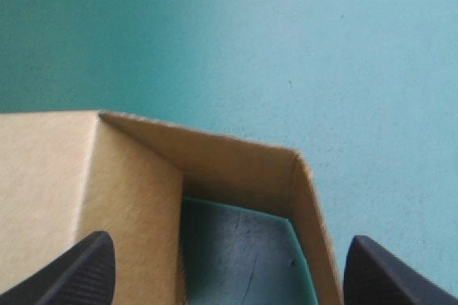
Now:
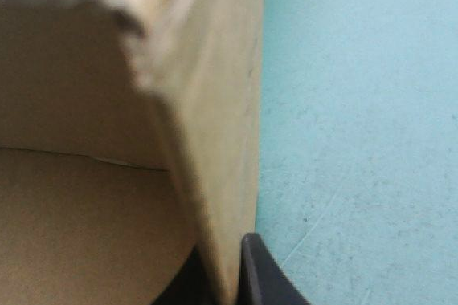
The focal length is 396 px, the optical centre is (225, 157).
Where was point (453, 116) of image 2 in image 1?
[290, 80]
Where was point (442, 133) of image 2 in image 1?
[284, 93]
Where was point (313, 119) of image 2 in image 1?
[205, 99]
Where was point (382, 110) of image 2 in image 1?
[247, 84]
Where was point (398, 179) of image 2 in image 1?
[260, 128]
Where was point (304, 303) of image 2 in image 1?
on the gripper
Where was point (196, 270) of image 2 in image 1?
on the gripper
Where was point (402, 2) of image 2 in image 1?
out of view
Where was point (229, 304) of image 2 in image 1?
on the gripper
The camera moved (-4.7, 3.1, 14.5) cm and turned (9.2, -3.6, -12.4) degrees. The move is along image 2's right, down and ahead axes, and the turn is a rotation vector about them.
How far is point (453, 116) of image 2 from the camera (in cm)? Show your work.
Same point in image 1: (290, 80)
Lens distortion: small
Without the rotation = (290, 80) rotated by (-9.2, 3.6, 12.4) degrees = (323, 162)
Disparity in x = 323 - 453 = -130 px
Pixels from centre = 323 - 225 = 98 px
Depth = (focal length · move right - pixels from centre · move ahead) / disparity = (396 · (-4.7) - 98 · 14.5) / (-130) = (-1861.2 - 1421) / (-130) = -3282.2 / (-130) = 25.2 cm
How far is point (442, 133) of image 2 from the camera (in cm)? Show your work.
Same point in image 1: (284, 93)
Lens distortion: small
Without the rotation = (284, 93) rotated by (-9.2, 3.6, 12.4) degrees = (314, 173)
Disparity in x = 314 - 442 = -128 px
Pixels from centre = 314 - 225 = 89 px
Depth = (focal length · move right - pixels from centre · move ahead) / disparity = (396 · (-4.7) - 89 · 14.5) / (-128) = (-1861.2 - 1290.5) / (-128) = -3151.7 / (-128) = 24.6 cm
